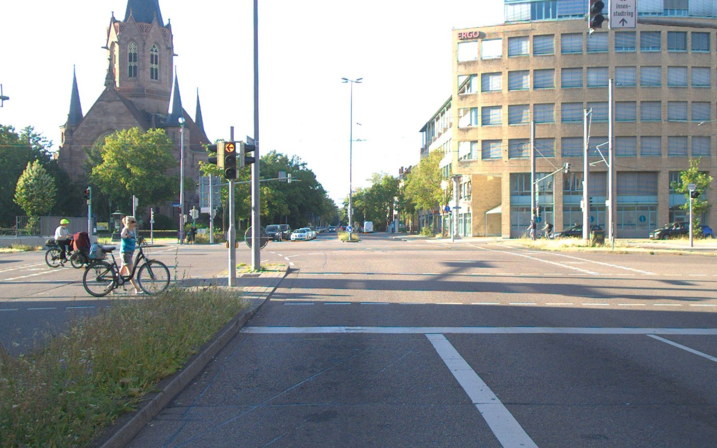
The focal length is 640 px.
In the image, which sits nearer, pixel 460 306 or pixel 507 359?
pixel 507 359

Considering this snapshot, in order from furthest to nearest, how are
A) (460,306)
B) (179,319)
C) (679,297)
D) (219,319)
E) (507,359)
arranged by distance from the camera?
(679,297), (460,306), (219,319), (507,359), (179,319)

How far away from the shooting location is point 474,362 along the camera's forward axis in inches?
280

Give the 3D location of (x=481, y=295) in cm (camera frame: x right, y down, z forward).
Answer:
(251, 139, 1310)

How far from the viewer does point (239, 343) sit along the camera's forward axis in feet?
27.2

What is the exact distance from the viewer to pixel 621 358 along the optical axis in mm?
7283

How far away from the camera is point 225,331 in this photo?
27.3 ft

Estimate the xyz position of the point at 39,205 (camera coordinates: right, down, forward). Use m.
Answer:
(-29.44, -1.68, 59.99)

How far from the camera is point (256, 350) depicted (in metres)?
7.85

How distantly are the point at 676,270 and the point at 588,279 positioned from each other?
4.43 m

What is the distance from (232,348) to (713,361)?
5.59 m

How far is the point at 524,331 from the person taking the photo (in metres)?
9.07

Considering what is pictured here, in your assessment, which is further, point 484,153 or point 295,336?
point 484,153

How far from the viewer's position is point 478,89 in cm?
7076

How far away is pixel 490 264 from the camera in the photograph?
21.1m

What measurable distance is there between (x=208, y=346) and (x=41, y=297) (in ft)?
27.8

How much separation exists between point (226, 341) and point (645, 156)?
6801 cm

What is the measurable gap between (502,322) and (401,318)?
1605 mm

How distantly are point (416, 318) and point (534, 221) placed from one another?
52.7m

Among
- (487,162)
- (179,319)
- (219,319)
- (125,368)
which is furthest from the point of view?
(487,162)

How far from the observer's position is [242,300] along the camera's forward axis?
1145 cm

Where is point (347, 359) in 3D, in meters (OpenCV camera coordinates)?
(-0.12, 1.45, 7.19)
